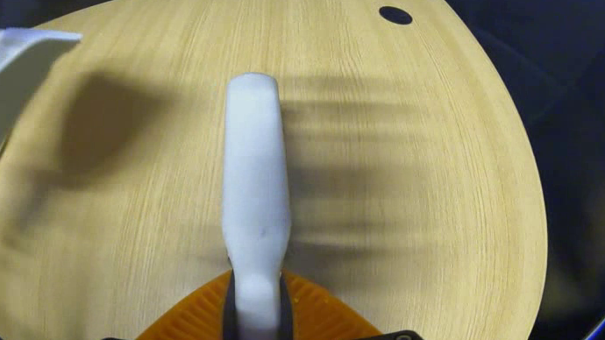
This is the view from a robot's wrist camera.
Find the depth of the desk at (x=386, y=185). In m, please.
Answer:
Around 0.208 metres
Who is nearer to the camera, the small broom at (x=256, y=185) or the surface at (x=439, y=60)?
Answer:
The small broom at (x=256, y=185)
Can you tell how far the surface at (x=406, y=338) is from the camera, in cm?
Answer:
Around 8.0 centimetres
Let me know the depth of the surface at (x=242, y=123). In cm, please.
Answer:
Around 15.6 centimetres
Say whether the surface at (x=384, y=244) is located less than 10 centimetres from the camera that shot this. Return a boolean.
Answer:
False
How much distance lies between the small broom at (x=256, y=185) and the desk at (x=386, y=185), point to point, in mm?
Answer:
Around 110 millimetres
